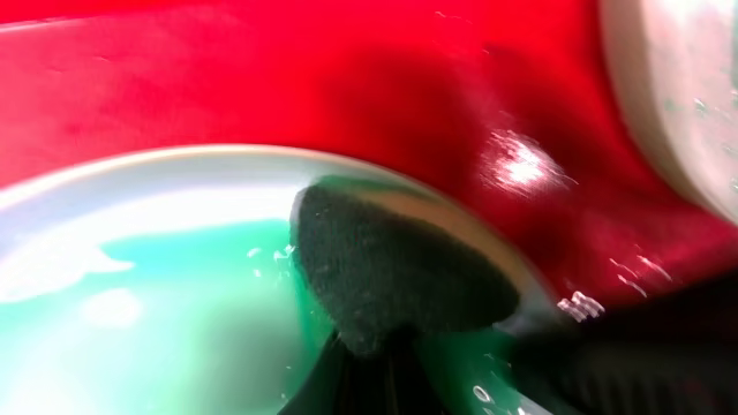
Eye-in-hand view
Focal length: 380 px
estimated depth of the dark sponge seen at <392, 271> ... 10.0 centimeters
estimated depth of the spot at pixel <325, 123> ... 9.8 centimeters
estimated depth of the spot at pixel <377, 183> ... 10.3 centimeters
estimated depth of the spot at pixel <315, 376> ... 6.9 centimeters
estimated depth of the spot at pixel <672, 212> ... 13.0 centimeters
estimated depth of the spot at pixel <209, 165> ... 9.1 centimeters
